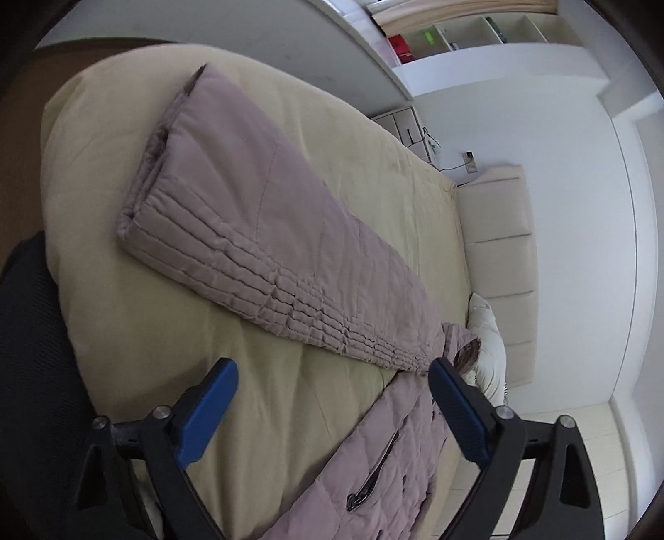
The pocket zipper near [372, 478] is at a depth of 23 centimetres.
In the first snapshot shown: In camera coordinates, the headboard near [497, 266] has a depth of 160 centimetres.
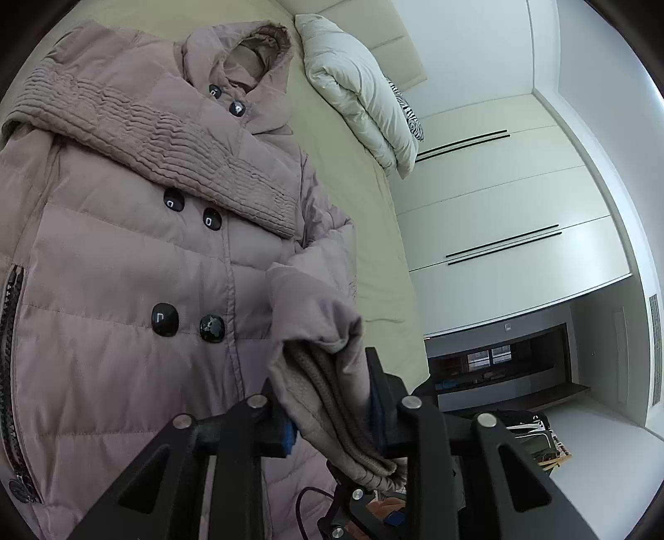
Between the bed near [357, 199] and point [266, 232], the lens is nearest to point [266, 232].
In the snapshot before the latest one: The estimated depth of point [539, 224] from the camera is 143 centimetres.
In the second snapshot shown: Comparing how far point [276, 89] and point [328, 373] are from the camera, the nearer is point [328, 373].
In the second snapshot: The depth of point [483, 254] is 158 centimetres.
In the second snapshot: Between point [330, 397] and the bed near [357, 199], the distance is 73 centimetres.
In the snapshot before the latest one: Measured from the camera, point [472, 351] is 74 centimetres away.
